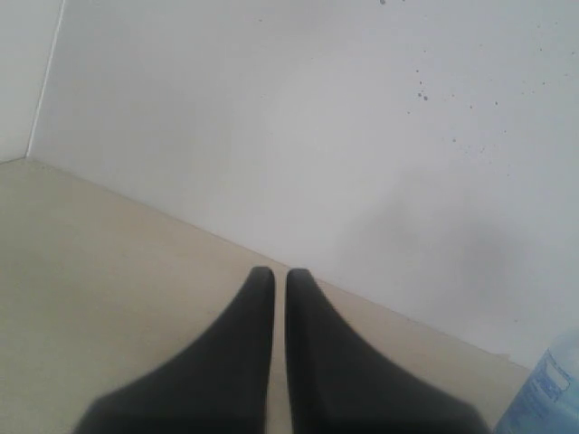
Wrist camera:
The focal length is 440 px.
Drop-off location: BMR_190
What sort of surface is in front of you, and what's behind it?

A plain beige surface, with a white wall behind

For this photo, is the spot at (101,264) or the bottle at pixel (542,393) closer to the camera?

the bottle at pixel (542,393)

The spot at (473,14) closer than 90 cm to the lens? True or false?

true

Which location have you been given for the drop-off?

The drop-off location is BMR_190.

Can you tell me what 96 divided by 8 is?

It's 12

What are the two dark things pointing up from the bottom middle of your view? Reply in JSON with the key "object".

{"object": "gripper fingers"}

does the spot at (502,353) sit further than 40 cm away from the lens
True or false?

true

How far is the spot at (528,210) from me, looking through this camera? No need to be exact.

58 cm

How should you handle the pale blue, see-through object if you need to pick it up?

Grip it gently around its sides so that you don't squash it or knock it over.

